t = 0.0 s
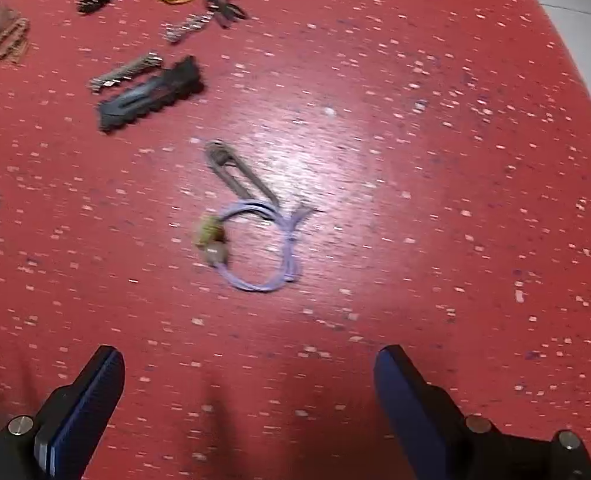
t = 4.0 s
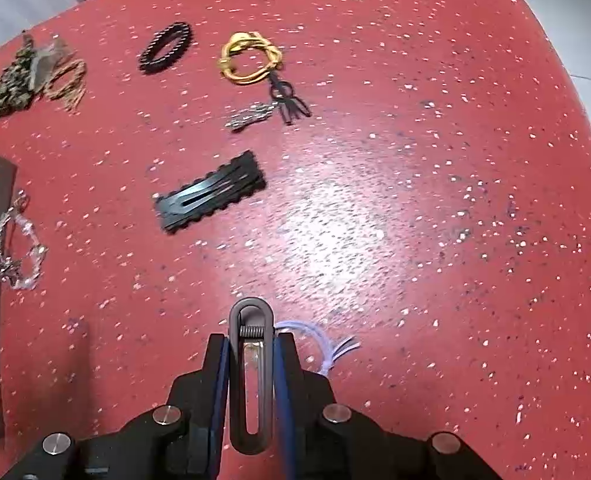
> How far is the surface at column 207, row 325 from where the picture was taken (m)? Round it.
0.23 m
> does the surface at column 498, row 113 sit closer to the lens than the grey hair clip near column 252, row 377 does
no
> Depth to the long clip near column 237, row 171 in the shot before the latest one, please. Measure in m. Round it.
0.21 m
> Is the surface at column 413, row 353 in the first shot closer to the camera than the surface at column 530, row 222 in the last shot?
yes
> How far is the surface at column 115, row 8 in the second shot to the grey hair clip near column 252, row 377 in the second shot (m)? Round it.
0.47 m
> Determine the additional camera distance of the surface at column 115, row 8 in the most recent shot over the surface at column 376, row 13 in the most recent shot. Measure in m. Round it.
0.07 m
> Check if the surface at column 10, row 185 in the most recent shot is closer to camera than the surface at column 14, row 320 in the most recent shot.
no
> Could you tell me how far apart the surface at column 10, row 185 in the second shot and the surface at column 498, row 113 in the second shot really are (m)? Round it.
0.46 m
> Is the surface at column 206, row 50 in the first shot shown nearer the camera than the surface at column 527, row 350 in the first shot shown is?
no
